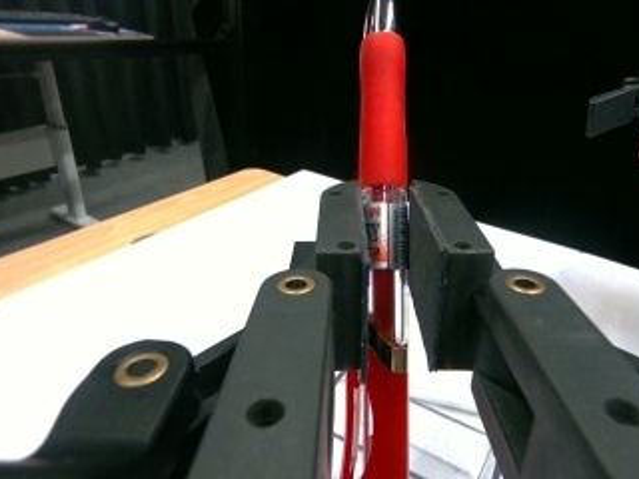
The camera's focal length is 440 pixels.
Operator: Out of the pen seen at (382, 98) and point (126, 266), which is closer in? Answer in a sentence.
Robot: That's the pen seen at (382, 98).
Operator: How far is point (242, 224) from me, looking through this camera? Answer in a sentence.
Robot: I'd estimate 48.3 cm.
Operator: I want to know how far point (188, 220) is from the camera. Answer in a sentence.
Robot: I'd say 48.3 cm.
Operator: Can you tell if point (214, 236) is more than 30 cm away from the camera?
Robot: yes
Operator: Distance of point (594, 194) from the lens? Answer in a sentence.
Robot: It's roughly 68.8 cm from the lens.
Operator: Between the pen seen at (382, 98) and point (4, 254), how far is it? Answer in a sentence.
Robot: I'd say 183.1 cm.
